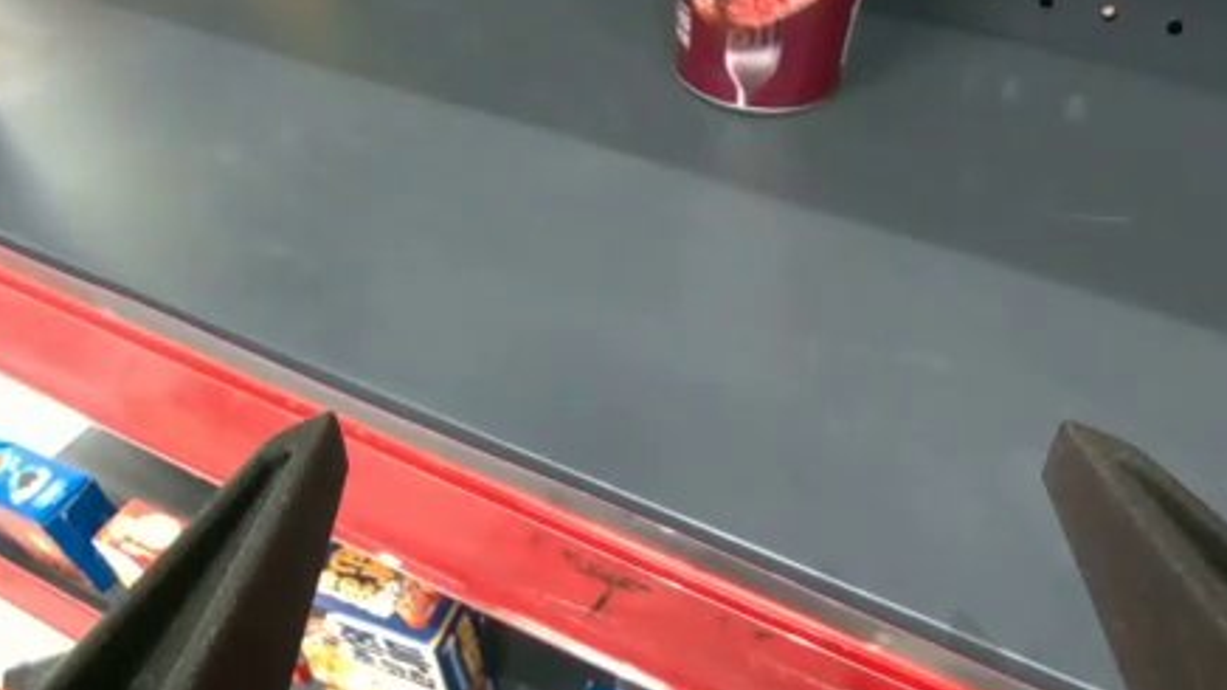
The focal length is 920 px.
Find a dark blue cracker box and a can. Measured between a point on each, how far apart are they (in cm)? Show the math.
Dark blue cracker box: at (32, 502), depth ≈ 63.1 cm
Can: at (764, 23), depth ≈ 35.1 cm
Offset in the image plane ≈ 50.4 cm
Depth offset = 63.1 − 35.1 = 28.0 cm
Total distance = √(offset in the image plane² + depth offset²) = √(50.4² + 28.0²) = 57.7 cm
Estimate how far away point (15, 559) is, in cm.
67.8
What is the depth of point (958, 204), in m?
0.345
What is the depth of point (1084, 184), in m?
0.358
